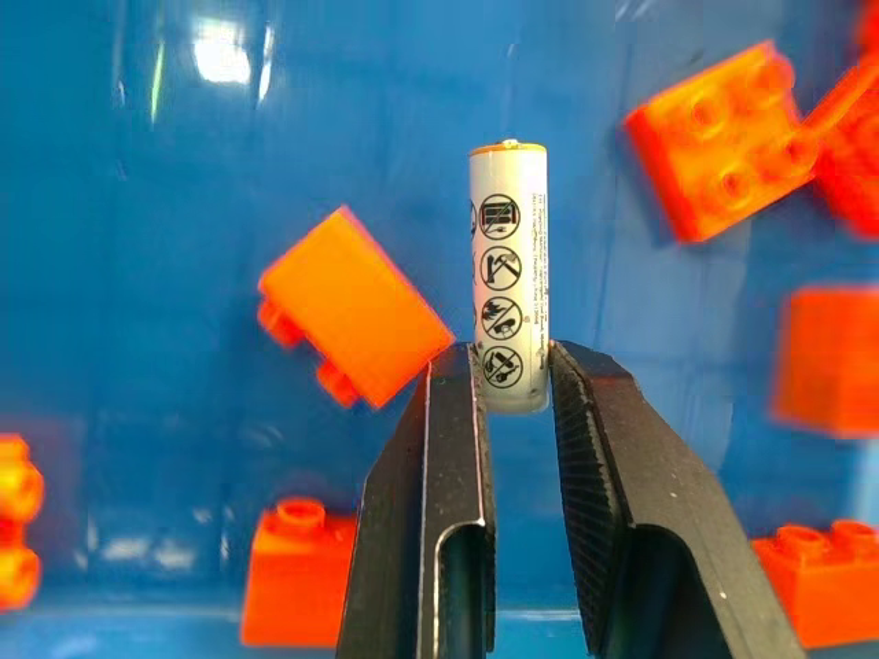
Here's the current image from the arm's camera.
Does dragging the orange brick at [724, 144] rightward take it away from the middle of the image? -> Yes
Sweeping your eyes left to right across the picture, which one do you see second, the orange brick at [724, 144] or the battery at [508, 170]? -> The orange brick
